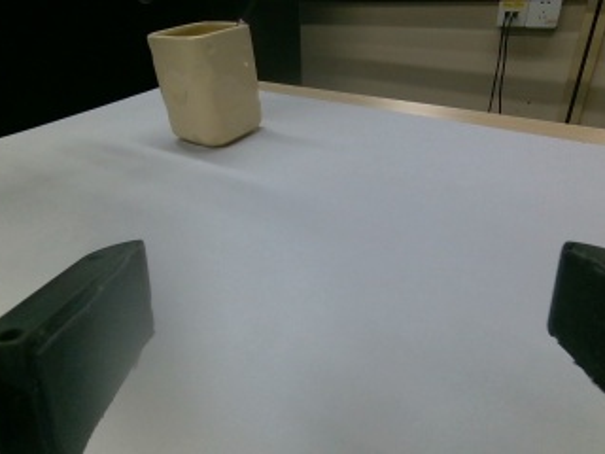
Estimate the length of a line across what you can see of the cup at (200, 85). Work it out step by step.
Physical span: about 9.5 cm
Endpoints: (163, 94), (255, 73)
Apparent span = sqrt((255 - 163)^2 + (94 - 73)^2) = 94 px
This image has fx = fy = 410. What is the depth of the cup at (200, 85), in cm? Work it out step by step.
Distance = focal length * physical span / apparent span = 410 * 9.5 / 94 = 41.4 cm
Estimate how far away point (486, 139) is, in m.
0.391
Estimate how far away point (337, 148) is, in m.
0.401
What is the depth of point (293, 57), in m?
1.390
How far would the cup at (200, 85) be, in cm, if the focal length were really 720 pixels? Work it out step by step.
Distance = focal length * physical span / apparent span = 720 * 9.5 / 94 = 72.8 cm
